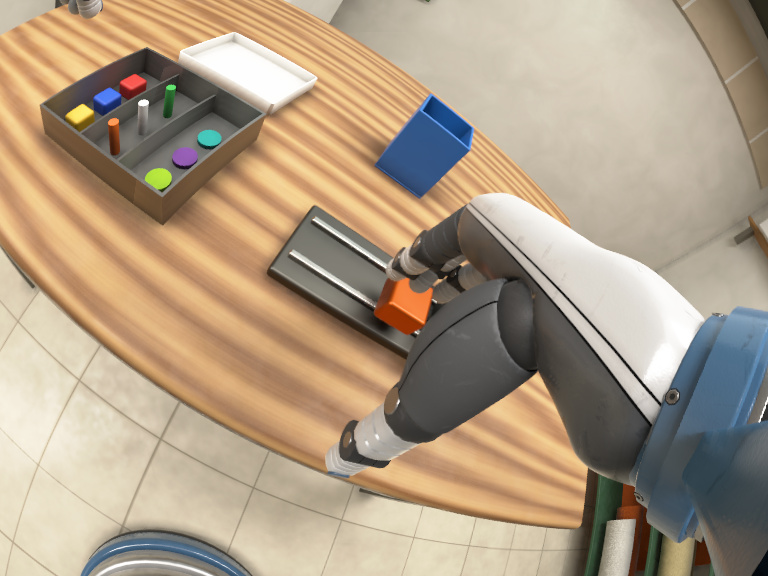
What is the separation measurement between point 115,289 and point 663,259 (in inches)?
150.92

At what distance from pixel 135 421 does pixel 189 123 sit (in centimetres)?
91.4

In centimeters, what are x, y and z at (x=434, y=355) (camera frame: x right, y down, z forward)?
(1.8, 2.3, 11.1)

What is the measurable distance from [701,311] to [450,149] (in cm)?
311.2

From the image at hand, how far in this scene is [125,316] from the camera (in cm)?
24.1

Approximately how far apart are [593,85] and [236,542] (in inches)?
123.91

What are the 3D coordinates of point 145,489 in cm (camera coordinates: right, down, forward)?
(-73.2, 61.9, 67.4)

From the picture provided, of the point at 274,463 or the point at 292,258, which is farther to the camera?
the point at 274,463

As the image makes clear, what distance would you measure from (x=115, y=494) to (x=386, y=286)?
41.94 inches

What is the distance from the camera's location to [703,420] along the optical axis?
38 millimetres

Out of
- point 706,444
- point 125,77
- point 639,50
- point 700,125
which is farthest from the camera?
point 700,125

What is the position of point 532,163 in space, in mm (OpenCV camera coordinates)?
(1213, -1017, 2340)

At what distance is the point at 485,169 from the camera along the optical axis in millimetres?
783

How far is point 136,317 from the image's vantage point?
248 mm

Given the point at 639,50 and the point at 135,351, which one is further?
the point at 639,50

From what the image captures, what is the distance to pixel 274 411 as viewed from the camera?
28.8 cm

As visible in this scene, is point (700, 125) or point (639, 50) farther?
point (700, 125)

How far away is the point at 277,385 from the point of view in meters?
0.30

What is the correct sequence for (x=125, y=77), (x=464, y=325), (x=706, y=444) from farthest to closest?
(x=125, y=77) > (x=464, y=325) > (x=706, y=444)

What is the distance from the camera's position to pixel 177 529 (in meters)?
0.67

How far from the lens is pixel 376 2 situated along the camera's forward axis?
1.69m

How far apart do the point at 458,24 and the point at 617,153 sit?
1.56 m

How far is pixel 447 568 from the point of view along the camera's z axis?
3.415 feet
